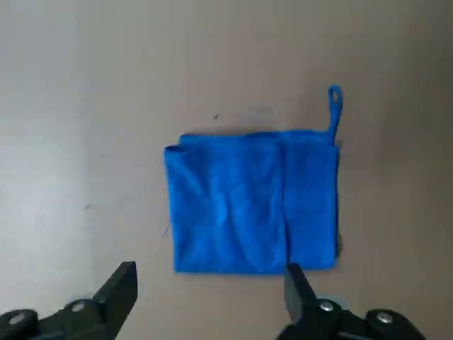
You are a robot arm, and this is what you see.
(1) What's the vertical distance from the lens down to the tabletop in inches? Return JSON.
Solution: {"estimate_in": 10.9}
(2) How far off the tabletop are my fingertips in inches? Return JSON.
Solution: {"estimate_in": 5.2}
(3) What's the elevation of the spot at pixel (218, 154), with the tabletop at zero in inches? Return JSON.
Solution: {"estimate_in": 0.6}
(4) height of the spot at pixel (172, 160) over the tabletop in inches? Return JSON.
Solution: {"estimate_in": 0.7}
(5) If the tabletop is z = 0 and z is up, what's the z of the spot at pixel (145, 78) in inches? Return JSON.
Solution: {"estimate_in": 0.0}
